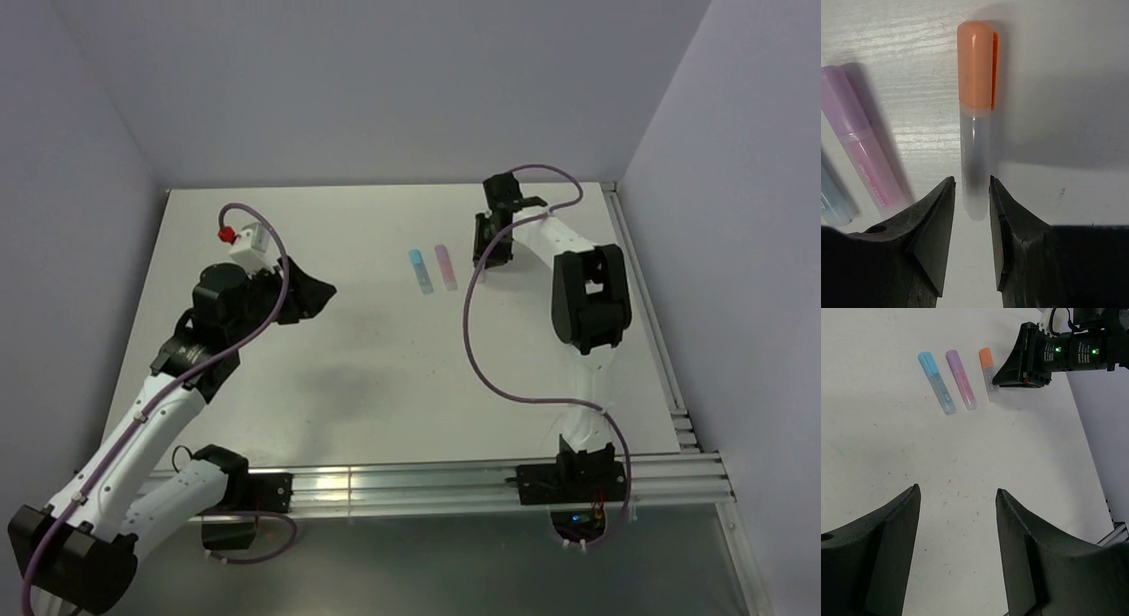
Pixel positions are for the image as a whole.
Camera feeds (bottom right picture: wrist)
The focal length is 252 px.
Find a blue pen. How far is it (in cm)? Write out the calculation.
Pixel: (937, 383)
Opposite edges: (922, 351), (952, 414)
Size in pixels = sqrt((952 - 922)^2 + (414 - 351)^2) = 70 px
Actual size: about 12.0 cm
Depth = focal length * actual size / size in pixels = 252 * 12.0 / 70 = 43.2 cm
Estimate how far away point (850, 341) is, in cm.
38.0
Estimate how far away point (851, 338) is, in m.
0.381
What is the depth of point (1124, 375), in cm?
68.7
